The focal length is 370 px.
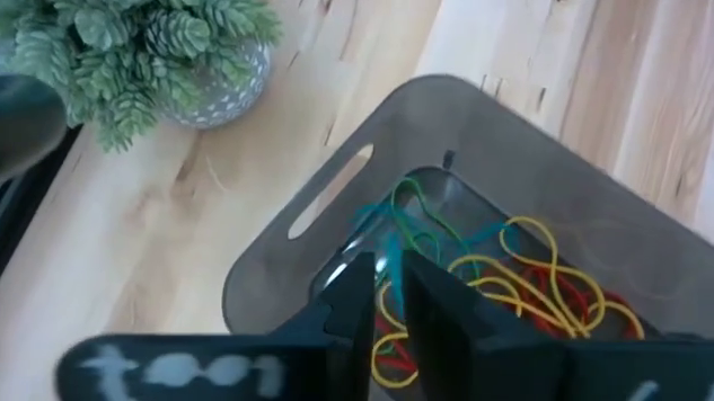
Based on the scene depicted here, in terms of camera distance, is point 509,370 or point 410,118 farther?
point 410,118

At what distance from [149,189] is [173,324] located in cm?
9.5

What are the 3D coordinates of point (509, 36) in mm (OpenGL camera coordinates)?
(102, 109, -243)

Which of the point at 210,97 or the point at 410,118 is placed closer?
the point at 410,118

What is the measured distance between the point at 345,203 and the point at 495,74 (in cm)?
13.3

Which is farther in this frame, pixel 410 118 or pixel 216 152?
pixel 216 152

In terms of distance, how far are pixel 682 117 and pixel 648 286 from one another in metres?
0.104

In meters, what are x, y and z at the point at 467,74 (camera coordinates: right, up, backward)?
(0.073, 0.083, -0.240)

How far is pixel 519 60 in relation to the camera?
237 millimetres

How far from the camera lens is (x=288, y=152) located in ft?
0.807

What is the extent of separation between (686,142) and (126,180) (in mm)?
359

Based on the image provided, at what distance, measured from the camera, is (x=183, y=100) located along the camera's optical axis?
177 millimetres

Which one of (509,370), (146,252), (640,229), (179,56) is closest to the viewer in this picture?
(509,370)

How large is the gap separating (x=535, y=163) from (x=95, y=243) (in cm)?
27.8

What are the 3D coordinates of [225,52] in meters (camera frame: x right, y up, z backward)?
(-0.063, 0.071, -0.175)

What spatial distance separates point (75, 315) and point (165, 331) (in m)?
0.068

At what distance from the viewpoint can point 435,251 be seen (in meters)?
0.211

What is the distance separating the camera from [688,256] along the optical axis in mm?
193

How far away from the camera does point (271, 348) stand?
35 mm

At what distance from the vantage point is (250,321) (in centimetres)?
14.9

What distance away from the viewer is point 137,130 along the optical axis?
0.177 m

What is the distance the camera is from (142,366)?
0.114 ft

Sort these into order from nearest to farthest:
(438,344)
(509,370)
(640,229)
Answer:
(509,370) → (438,344) → (640,229)
